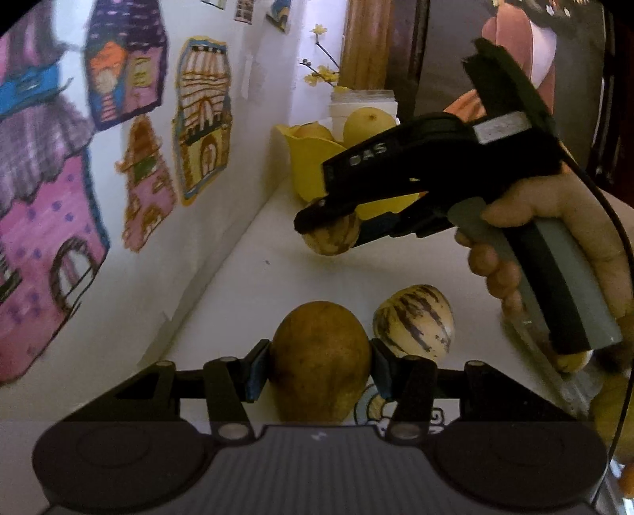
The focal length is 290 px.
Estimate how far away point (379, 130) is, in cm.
24.9
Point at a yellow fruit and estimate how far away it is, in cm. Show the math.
Position in the image: (320, 347)
Opposite edges: (269, 362), (370, 362)
Span in pixels = 370 - 269 = 101 px
Actual span ~ 4.5 cm
Depth = focal length * actual span / span in pixels = 290 * 4.5 / 101 = 12.9 cm
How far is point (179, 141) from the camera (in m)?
0.13
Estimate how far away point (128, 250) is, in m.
0.11
